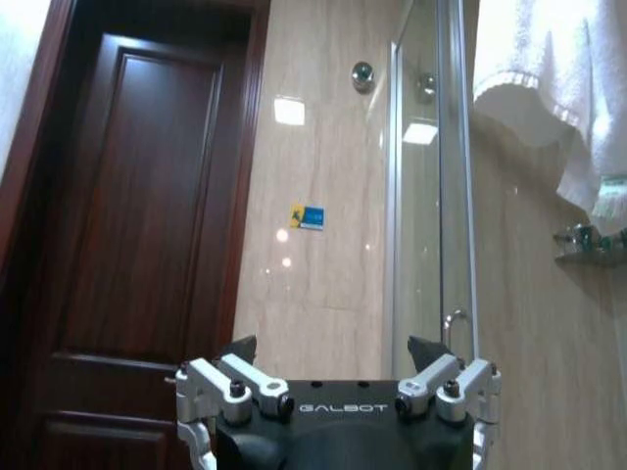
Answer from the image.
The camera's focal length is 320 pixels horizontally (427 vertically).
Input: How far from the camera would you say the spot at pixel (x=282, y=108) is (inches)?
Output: 49.2 inches
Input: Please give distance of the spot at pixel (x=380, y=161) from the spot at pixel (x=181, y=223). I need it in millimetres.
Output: 788 millimetres
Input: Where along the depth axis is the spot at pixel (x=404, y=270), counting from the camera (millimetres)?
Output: 1111 millimetres
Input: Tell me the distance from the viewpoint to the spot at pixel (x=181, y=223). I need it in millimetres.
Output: 1215 millimetres
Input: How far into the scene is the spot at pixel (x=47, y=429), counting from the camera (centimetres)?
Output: 101.5 centimetres
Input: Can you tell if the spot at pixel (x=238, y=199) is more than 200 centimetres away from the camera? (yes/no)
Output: No
